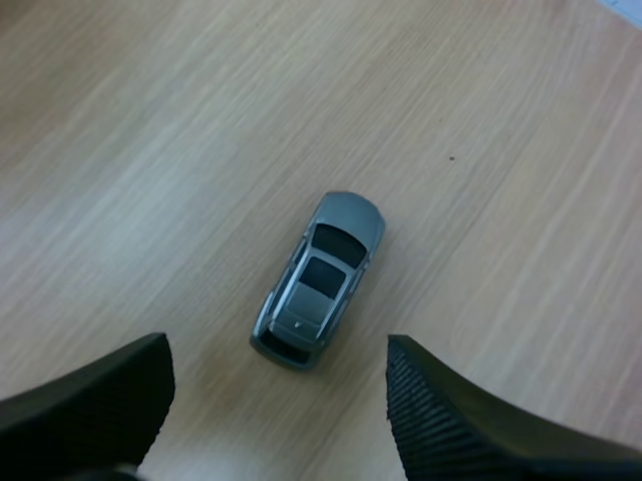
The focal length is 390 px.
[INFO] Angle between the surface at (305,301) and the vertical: 86 degrees
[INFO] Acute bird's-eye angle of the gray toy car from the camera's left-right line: 62 degrees
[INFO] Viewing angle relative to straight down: 13 degrees
